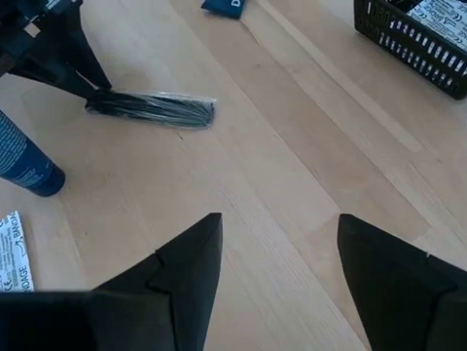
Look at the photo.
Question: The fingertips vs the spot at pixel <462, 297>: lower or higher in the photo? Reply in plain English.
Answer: In the photo, the fingertips appear higher than the spot at pixel <462, 297>.

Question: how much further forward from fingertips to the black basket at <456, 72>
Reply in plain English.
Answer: Ignoring sideways offset, the black basket at <456, 72> is ahead of the fingertips along the approach axis by 17.7 cm.

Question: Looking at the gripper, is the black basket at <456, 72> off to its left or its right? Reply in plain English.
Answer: In this image, the black basket at <456, 72> sits on the gripper's right.

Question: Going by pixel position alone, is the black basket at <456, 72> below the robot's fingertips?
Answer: No.

